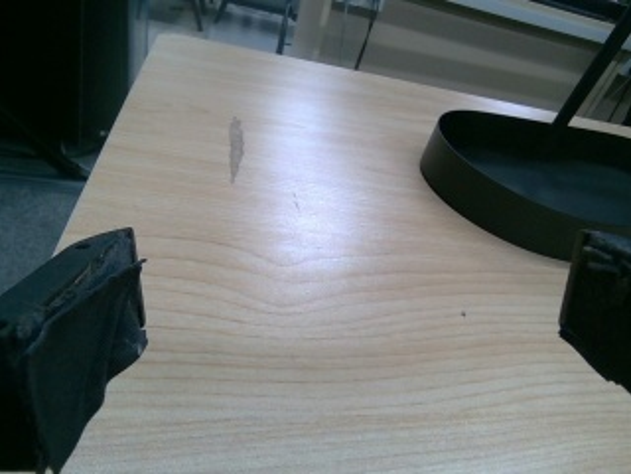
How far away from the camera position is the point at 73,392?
0.209 feet

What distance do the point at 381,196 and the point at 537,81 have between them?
61.38 inches

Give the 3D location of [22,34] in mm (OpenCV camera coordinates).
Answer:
(-792, -547, 1135)

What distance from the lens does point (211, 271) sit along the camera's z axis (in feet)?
0.606

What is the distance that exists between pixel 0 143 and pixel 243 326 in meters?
1.485

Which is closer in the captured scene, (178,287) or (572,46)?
(178,287)

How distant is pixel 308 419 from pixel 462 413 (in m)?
0.059

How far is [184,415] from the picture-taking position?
0.131 meters

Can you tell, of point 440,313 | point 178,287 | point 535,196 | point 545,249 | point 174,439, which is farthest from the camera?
point 535,196

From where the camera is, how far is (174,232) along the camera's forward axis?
20.0cm

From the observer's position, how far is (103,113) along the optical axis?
1.355m

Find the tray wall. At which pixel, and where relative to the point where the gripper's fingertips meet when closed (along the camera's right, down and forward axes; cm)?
[501, 208], offset (10.6, -1.9, 15.1)

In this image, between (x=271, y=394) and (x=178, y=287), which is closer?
(x=271, y=394)

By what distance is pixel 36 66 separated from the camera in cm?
118.4

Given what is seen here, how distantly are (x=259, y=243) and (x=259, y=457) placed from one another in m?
0.103

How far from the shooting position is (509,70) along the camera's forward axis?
150.5 cm

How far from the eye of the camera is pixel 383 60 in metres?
1.456

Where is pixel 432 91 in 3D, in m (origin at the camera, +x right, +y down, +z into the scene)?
(0.147, -0.181, 0.537)
